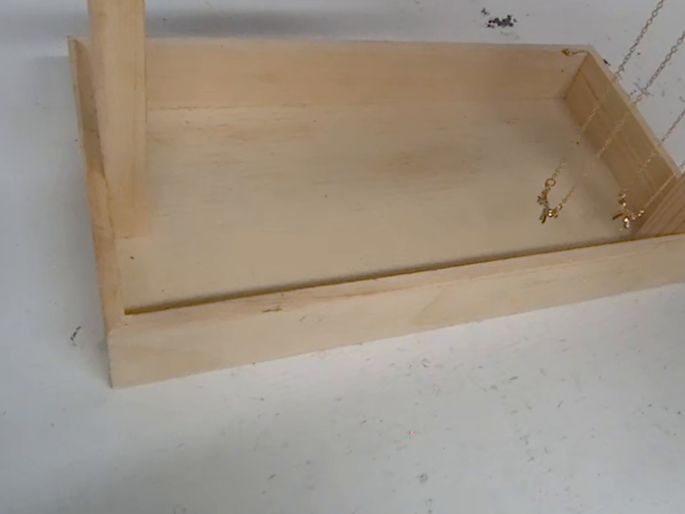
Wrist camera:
[INFO] the spot at pixel (1, 308) or the spot at pixel (496, 232) farther away: the spot at pixel (496, 232)
[INFO] the spot at pixel (510, 468) depth value: 0.274 metres
[INFO] estimated depth of the spot at pixel (35, 413): 0.254 metres
